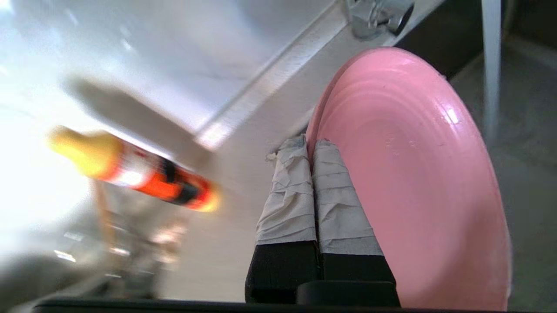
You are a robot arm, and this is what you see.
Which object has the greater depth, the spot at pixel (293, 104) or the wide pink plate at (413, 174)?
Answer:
spot at pixel (293, 104)
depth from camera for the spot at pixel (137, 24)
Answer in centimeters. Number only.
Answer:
33.6
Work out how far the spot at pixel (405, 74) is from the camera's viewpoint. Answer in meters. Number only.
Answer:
0.182
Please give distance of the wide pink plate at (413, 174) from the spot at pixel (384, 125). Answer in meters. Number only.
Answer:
0.041
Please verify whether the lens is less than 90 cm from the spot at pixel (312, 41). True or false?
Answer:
true
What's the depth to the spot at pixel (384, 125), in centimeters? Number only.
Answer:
18.5
